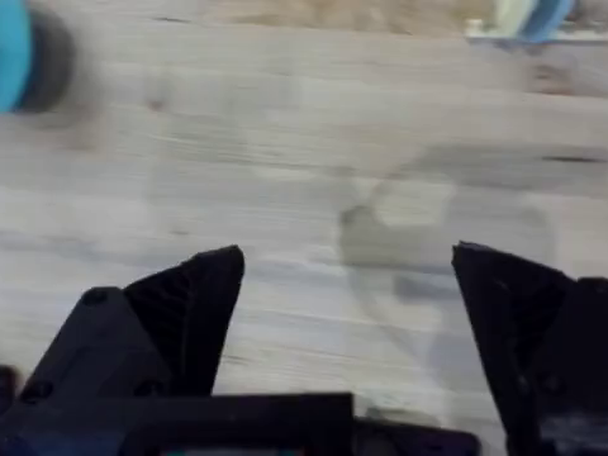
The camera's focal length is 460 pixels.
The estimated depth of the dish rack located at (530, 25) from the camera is 14.0 inches.
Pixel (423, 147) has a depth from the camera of 17.2 inches.
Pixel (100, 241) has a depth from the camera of 19.9 inches.
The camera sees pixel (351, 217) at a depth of 17.9 inches.
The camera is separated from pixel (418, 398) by 18.2 inches.
